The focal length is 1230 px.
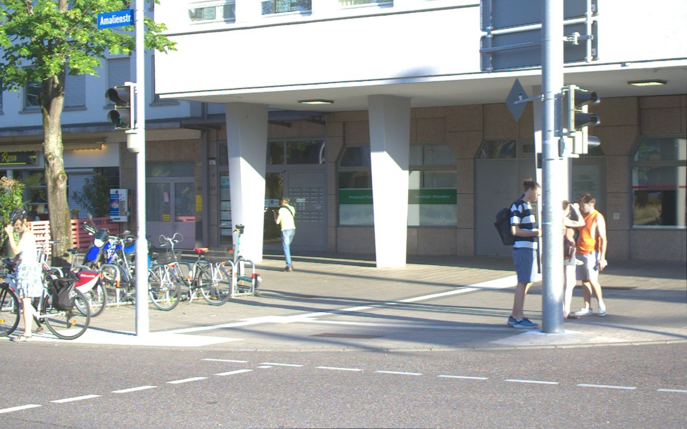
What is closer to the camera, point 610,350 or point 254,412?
point 254,412

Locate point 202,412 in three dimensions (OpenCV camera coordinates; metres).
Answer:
(-1.07, 1.55, 9.41)

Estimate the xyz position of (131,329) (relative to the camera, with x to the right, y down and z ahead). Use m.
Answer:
(-2.79, 1.58, 16.32)

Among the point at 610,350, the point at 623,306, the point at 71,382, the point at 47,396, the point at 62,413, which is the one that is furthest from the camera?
the point at 623,306

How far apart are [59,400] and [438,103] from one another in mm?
22259

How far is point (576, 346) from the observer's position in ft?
47.8

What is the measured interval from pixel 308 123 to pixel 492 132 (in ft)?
19.8

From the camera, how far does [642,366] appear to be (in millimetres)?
12599

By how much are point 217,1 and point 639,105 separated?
407 inches

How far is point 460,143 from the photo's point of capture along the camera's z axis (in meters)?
32.0

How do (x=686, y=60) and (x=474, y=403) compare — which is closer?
(x=474, y=403)

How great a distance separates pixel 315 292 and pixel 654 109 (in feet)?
35.2

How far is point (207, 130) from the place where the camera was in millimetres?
36956

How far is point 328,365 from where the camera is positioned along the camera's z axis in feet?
41.5

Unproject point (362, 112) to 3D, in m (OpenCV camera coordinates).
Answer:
(0.60, -2.69, 33.98)

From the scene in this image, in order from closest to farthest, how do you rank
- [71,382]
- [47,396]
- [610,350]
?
1. [47,396]
2. [71,382]
3. [610,350]

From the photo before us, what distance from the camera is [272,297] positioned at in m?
22.3

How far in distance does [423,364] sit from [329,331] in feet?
11.7

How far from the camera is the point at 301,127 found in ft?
116

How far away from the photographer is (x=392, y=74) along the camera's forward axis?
25.6m

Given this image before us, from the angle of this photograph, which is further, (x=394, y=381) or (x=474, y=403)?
(x=394, y=381)

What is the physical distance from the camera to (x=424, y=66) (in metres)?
25.1

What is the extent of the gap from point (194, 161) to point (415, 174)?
11229 millimetres
